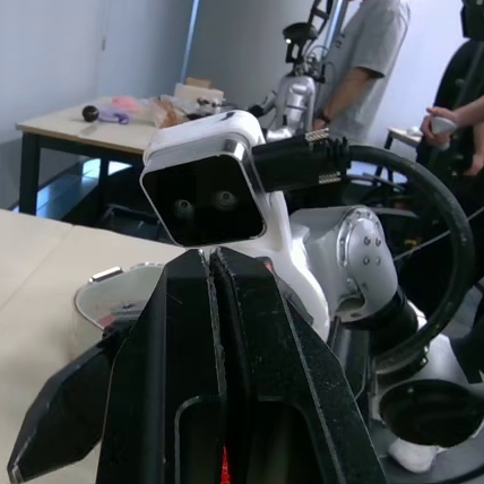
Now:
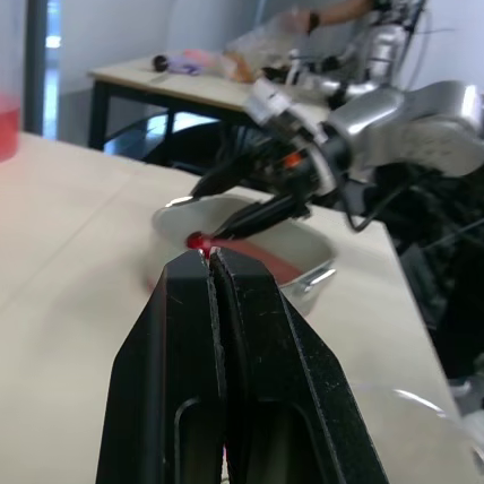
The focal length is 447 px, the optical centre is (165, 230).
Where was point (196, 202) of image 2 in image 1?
[117, 276]
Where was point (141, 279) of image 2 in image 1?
[66, 357]
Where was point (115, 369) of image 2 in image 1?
on the gripper
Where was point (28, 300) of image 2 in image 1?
out of view
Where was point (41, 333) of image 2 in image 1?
out of view
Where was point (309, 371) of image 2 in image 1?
on the gripper
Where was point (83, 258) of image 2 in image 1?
[7, 339]
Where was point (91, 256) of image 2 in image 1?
[15, 335]
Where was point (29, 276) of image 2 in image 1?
out of view
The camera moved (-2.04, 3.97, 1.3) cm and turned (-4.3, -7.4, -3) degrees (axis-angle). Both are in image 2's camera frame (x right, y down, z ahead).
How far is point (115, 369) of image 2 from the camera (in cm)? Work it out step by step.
In image 1: it moves with the camera, so can't triangulate
Depth by eye ≈ 6.6 cm
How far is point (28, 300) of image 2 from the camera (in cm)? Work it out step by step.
In image 1: out of view, so can't triangulate
Depth by eye ≈ 39.2 cm
